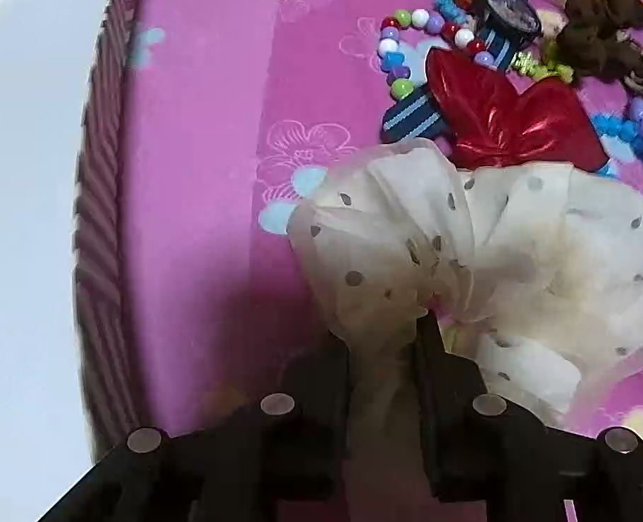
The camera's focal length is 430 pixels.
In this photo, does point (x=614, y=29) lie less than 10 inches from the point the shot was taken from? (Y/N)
Y.
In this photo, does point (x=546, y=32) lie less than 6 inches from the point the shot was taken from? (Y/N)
N.
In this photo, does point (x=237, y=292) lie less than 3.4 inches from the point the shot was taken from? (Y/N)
N.
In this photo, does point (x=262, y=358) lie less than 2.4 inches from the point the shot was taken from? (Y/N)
N.
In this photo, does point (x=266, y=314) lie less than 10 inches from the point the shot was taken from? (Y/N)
Y.
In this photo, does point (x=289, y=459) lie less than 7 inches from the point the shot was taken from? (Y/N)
Y.
